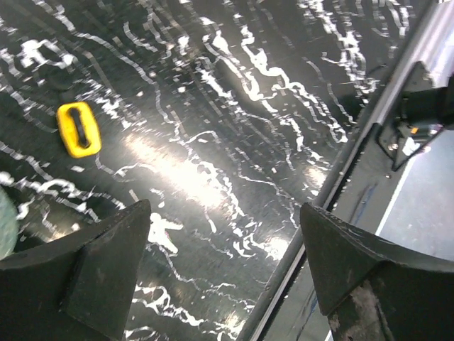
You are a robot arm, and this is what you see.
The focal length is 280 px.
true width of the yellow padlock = 3.5cm.
